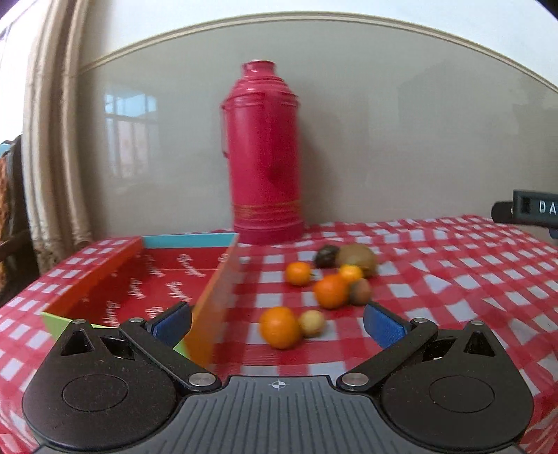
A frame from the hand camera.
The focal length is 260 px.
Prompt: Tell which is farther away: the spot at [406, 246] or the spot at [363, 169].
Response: the spot at [363, 169]

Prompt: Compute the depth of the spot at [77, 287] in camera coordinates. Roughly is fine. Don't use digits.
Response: twenty-three centimetres

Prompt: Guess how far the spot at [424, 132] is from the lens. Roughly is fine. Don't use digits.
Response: fifty-five centimetres

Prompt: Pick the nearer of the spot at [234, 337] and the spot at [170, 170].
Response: the spot at [234, 337]

